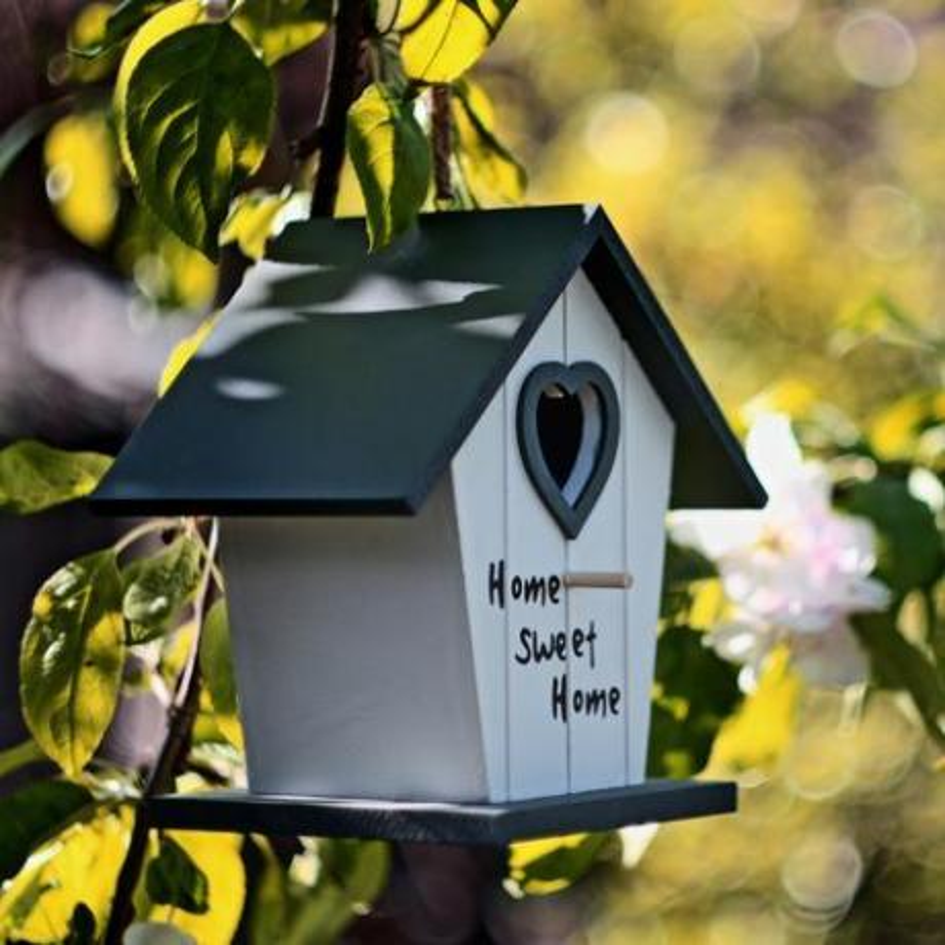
The vertical wood plank at column 598, row 557 lies at a distance from the birdhouse platform at column 446, row 814 of about 14.5 cm.
Straight-line distance, the white wooden wall at column 543, row 555 to the dark green roof at column 399, row 366: 8.3 cm.
The birdhouse platform at column 446, row 814 has a depth from the camera of 115.5 cm.
From the viewpoint of this photo, the pink blossom at column 789, row 565 is 152.6 cm away.
